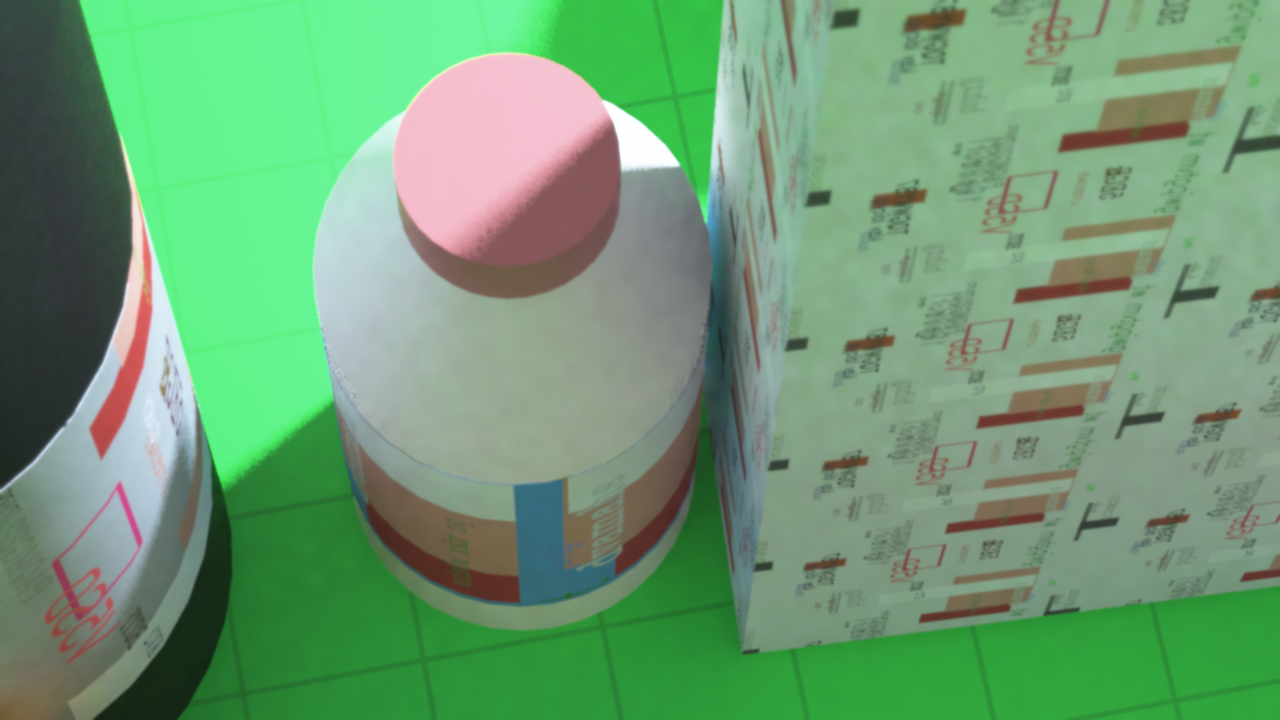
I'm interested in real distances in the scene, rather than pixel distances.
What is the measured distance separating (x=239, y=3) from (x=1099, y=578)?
0.576 ft

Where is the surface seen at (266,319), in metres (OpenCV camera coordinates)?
(-0.061, -0.007, 0.688)

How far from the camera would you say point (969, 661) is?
2.203ft

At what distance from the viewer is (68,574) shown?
0.56 meters

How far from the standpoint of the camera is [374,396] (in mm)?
583

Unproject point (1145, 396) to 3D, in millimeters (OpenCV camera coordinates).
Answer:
(68, 5, 564)

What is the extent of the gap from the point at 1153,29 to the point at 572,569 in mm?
224

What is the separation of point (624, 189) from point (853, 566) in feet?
0.28

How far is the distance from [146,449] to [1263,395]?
15.2 cm

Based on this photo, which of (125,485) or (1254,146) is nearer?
(1254,146)

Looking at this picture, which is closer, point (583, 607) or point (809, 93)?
point (809, 93)

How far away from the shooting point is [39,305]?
1.588 feet

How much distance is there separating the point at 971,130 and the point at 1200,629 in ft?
0.76

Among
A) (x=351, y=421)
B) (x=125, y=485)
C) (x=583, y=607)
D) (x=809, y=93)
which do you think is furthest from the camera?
(x=583, y=607)

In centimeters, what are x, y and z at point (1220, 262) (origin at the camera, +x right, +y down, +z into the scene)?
(7.1, -1.2, 51.4)

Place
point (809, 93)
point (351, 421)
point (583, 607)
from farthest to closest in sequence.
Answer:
point (583, 607), point (351, 421), point (809, 93)

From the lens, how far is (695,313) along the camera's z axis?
0.59 meters

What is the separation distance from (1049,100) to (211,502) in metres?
0.22

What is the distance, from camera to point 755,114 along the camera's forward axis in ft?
1.72

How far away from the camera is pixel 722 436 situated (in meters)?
0.65

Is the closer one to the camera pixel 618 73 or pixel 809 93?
pixel 809 93

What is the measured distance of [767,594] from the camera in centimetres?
63.7

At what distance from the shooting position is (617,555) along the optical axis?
0.65 meters
